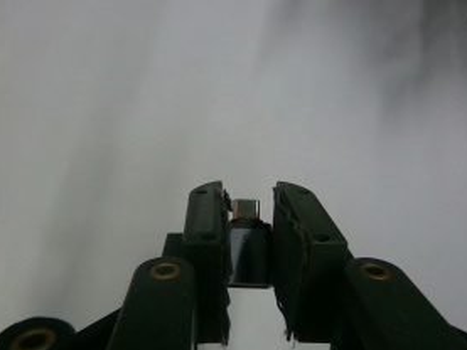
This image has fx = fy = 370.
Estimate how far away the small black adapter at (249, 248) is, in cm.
9.4
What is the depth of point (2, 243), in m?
0.185
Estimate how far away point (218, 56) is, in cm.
22.8
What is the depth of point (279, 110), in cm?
21.2
